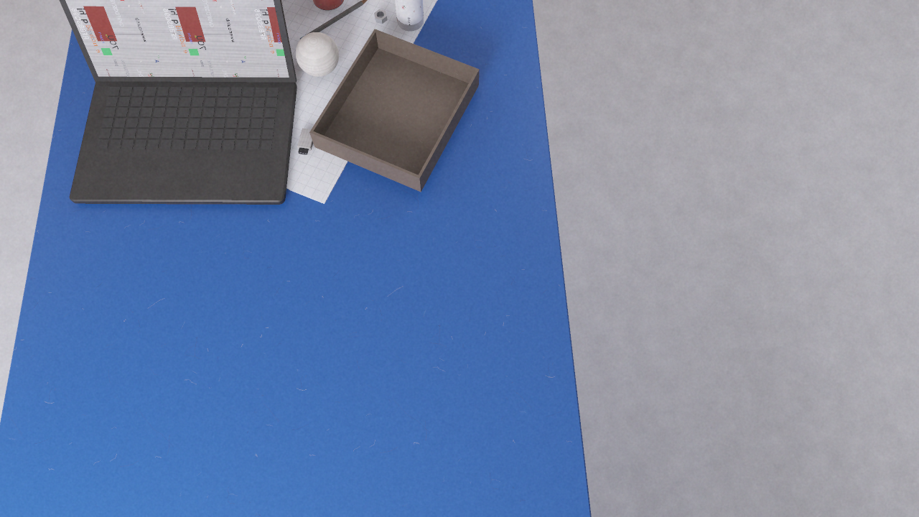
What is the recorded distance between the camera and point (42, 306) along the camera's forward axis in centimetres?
100.4

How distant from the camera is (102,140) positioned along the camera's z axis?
1.086m

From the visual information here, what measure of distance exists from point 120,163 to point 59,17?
156.5 centimetres

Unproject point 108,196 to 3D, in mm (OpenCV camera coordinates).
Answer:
(-515, -91, 1052)

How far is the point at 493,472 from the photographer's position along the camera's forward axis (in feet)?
3.029

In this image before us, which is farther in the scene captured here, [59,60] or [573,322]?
[59,60]

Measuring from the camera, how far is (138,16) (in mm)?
1043

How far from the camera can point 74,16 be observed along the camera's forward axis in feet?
3.425

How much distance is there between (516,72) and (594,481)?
42.23 inches

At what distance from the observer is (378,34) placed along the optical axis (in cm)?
113.0

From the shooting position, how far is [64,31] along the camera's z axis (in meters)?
2.266

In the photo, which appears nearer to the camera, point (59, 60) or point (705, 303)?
point (705, 303)

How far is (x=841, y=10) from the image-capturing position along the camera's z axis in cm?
230.8

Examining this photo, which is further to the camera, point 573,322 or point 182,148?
point 573,322

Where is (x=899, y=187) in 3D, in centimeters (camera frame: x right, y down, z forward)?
(126.7, -20.4, 207.0)

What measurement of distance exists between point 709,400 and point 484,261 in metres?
1.073

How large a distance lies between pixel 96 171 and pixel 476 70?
1.929ft
